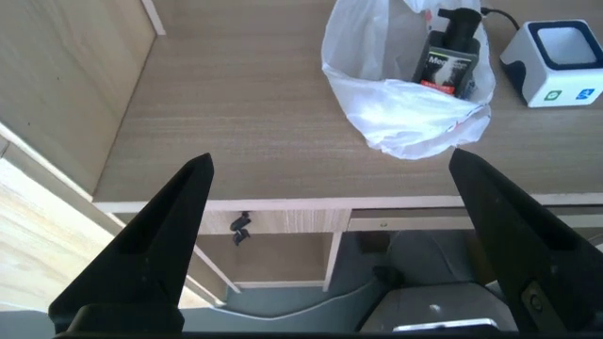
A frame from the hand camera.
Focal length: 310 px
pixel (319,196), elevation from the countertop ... 0.0 centimeters
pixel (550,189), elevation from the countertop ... 0.0 centimeters
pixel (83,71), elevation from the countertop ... 8.7 centimeters
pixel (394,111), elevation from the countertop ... 6.3 centimeters
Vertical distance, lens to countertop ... 32.9 centimeters
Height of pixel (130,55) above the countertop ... 3.2 centimeters
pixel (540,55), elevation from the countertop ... 6.2 centimeters
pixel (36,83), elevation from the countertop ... 12.3 centimeters
